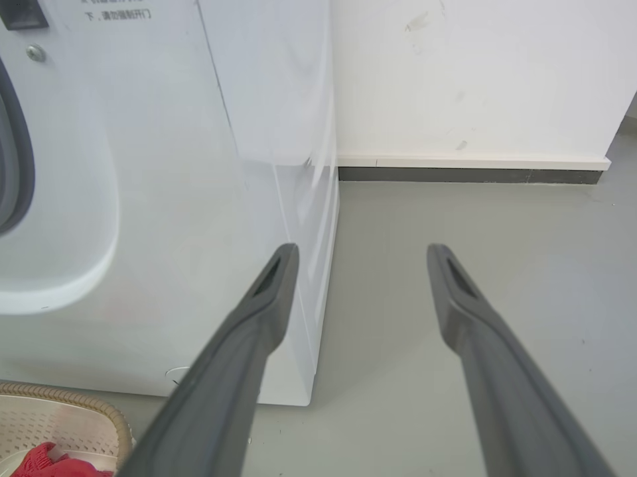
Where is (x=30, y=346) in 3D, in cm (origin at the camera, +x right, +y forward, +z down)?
(-33.2, 40.3, 12.5)

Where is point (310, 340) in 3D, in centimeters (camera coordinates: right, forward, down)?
(-1.0, 44.6, 13.8)

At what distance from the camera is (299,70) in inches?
13.61

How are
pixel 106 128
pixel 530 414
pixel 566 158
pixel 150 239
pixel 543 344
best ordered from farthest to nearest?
pixel 566 158, pixel 543 344, pixel 150 239, pixel 106 128, pixel 530 414

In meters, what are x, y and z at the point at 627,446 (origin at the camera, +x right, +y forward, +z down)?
(0.407, 0.370, 0.279)

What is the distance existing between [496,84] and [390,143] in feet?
0.883

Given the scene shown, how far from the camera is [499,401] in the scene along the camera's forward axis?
6.0 centimetres

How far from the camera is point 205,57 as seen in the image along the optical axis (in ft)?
0.511

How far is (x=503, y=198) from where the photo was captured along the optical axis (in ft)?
2.536

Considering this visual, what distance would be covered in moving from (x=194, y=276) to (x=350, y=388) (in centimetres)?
32.7

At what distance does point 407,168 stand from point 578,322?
51.7 centimetres

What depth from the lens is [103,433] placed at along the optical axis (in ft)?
1.288

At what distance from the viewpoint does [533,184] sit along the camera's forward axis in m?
0.800

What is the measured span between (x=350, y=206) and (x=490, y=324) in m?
0.751

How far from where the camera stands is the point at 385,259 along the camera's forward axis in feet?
2.203

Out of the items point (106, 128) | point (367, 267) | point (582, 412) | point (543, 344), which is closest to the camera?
point (106, 128)

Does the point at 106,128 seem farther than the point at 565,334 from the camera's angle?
No

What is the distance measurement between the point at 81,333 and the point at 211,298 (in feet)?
0.575

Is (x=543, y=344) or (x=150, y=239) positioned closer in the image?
(x=150, y=239)

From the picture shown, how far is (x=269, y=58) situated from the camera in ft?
0.795

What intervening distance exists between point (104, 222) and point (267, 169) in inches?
5.27

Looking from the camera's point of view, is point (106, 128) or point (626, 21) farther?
point (626, 21)

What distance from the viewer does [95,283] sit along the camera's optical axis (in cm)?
29.2
